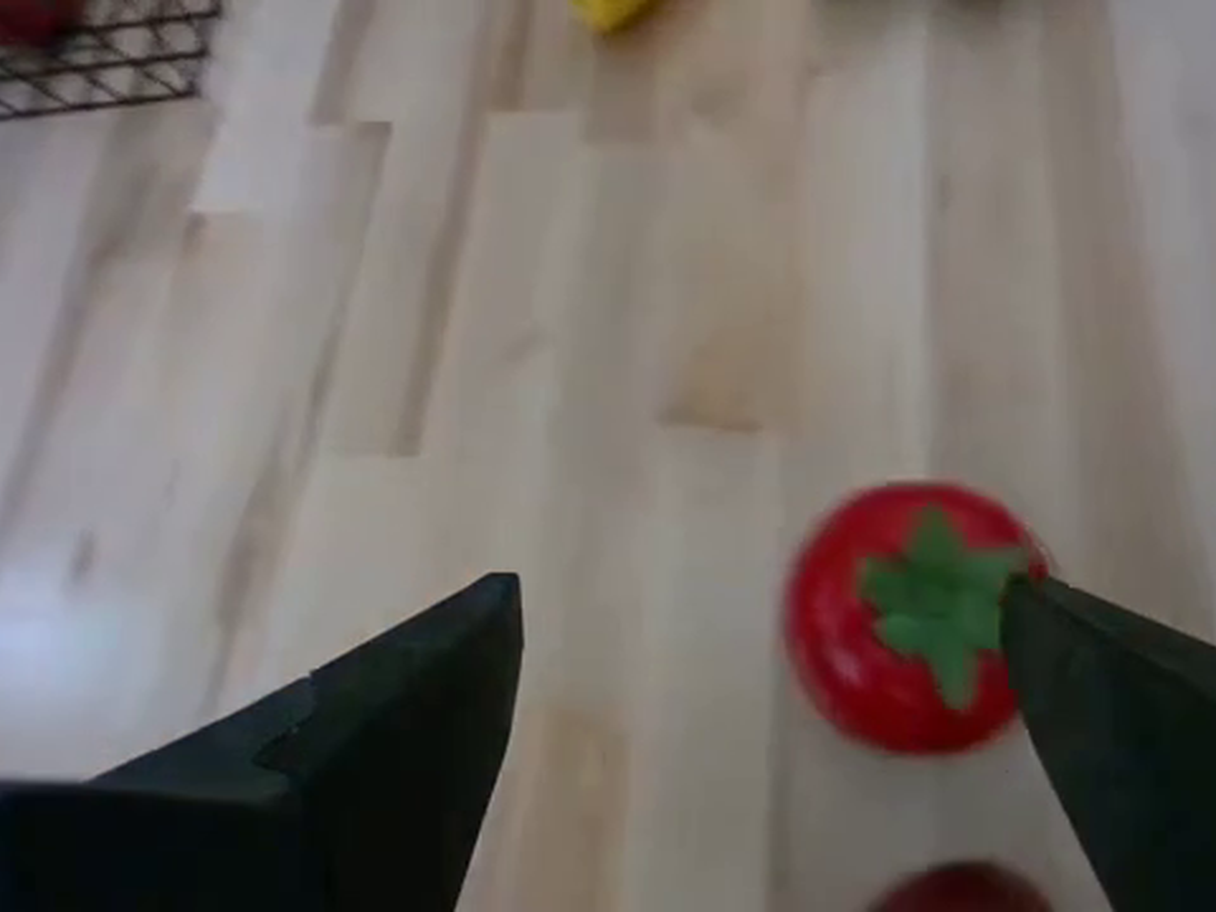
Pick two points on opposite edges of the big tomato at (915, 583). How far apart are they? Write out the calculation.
Physical size ≈ 6.3 cm
Edges: (880, 746), (936, 486)
Size in pixels = √((936 − 880)² + (746 − 486)²) = 266 px
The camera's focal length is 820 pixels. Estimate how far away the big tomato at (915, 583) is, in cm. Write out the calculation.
Depth = focal length × physical size ÷ size in pixels = 820 × 6.3 ÷ 266 = 19.4 cm
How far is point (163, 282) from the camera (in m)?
0.343
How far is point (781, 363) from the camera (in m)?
0.283
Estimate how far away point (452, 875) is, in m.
0.085
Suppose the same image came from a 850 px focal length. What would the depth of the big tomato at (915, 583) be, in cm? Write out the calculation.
Depth = focal length × physical size ÷ size in pixels = 850 × 6.3 ÷ 266 = 20.1 cm
